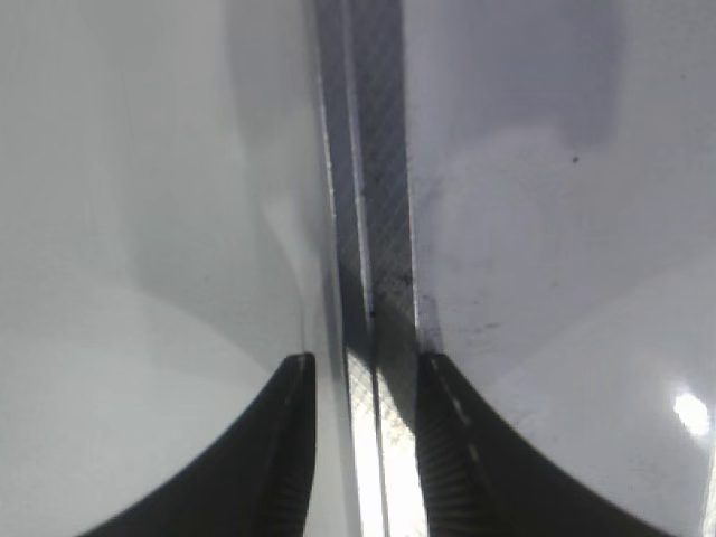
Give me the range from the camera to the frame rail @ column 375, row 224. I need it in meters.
approximately 0.121 meters

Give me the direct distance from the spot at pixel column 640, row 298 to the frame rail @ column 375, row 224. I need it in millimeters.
approximately 71 millimeters

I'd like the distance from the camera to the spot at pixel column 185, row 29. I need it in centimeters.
approximately 10.8 centimeters

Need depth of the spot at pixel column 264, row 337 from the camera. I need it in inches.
approximately 5.1 inches

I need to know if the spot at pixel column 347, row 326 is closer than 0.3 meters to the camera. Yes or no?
yes

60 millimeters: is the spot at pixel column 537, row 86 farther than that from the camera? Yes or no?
yes

